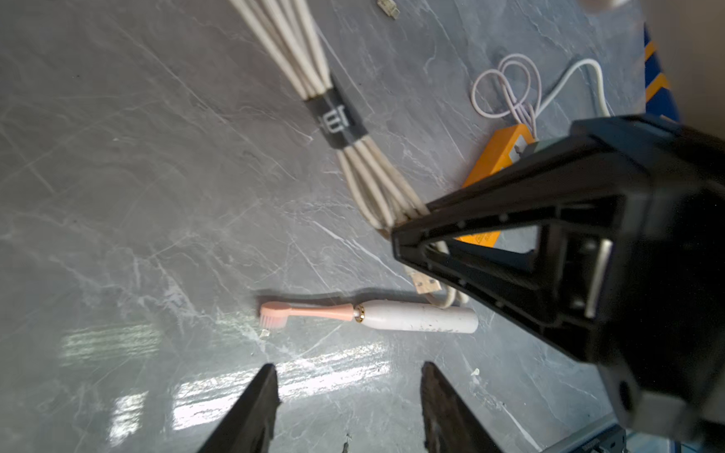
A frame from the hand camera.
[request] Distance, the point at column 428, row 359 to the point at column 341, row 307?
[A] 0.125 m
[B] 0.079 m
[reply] [A]
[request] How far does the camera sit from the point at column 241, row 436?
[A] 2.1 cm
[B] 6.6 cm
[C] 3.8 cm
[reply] [B]
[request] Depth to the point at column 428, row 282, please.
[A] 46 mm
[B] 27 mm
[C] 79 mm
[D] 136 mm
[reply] [D]
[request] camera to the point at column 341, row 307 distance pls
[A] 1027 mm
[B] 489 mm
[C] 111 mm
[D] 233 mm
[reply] [D]
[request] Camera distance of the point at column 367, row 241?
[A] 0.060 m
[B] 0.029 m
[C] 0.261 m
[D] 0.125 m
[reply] [C]
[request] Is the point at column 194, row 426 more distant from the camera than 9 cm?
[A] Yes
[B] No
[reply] [A]
